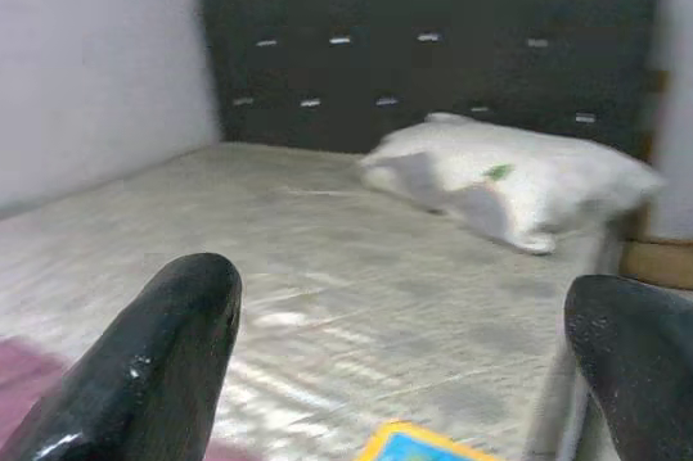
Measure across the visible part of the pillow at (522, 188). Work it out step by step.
True size ≈ 63.1 cm
Opposite edges: (363, 158), (631, 210)
Size in pixels = √((631 - 363)² + (210 - 158)²) = 273 px
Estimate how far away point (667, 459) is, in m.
0.072
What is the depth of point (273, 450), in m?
0.567
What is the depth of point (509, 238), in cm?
96.9
